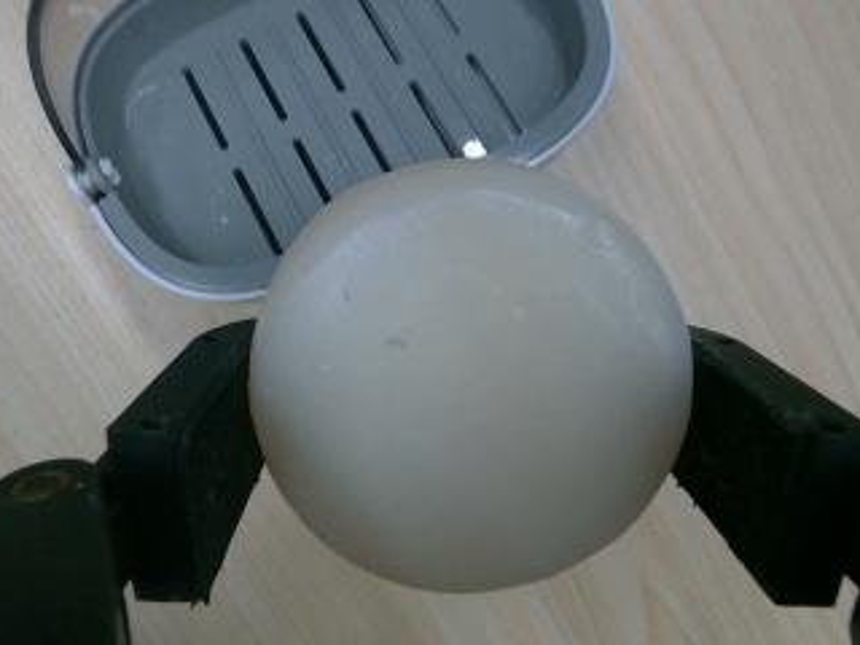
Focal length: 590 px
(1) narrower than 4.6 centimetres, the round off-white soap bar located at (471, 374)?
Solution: No.
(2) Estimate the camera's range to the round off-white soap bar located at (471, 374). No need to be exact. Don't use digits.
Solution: Seven centimetres.
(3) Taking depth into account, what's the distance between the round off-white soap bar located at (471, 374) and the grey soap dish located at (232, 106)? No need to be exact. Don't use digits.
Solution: Twelve centimetres.
